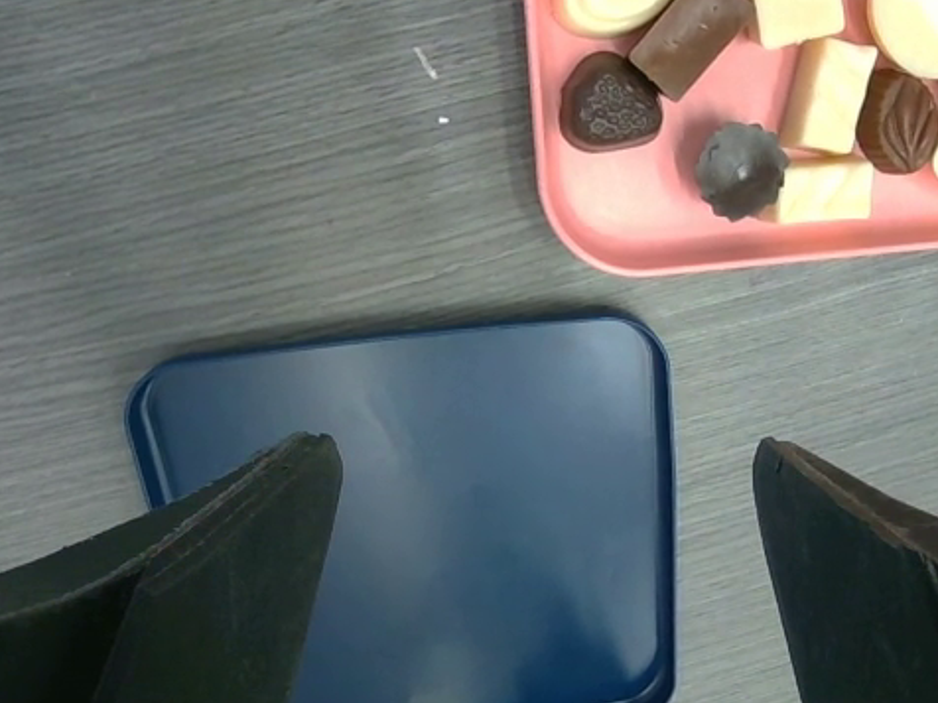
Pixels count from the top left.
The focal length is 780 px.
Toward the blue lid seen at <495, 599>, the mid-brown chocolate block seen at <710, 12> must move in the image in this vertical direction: down.
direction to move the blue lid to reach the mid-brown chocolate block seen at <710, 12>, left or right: right
